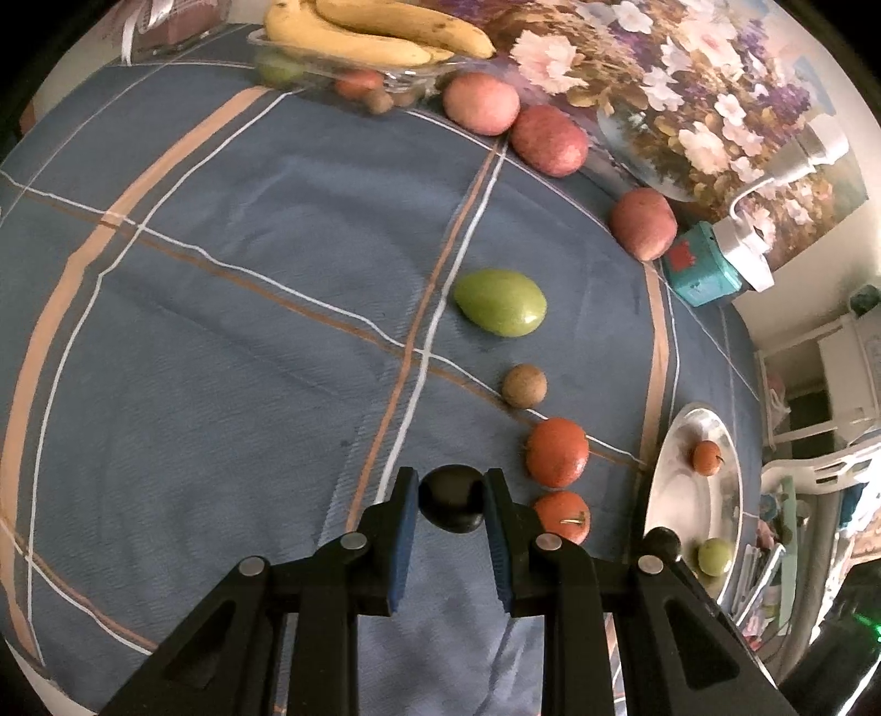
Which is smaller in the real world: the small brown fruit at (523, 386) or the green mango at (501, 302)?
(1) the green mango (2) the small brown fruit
(2) the small brown fruit
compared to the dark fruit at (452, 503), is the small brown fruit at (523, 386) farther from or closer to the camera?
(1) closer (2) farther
(2) farther
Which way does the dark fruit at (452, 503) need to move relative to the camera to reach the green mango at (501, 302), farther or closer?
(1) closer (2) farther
(2) farther
